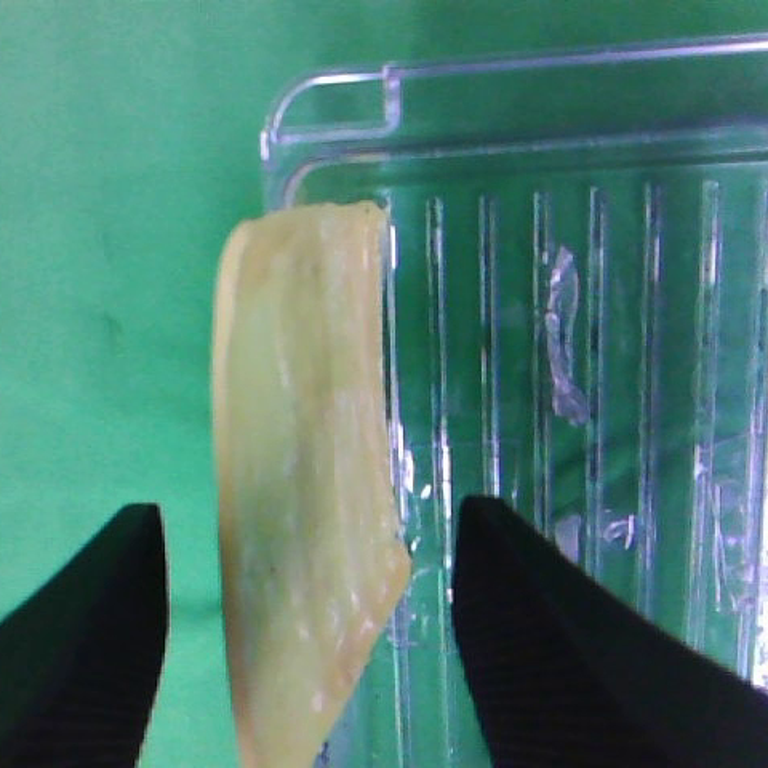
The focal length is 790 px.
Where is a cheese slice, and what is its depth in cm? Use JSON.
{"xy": [314, 559], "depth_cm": 13.3}
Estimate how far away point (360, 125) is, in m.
0.166
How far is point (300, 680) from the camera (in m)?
0.126
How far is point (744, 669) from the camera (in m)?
0.181
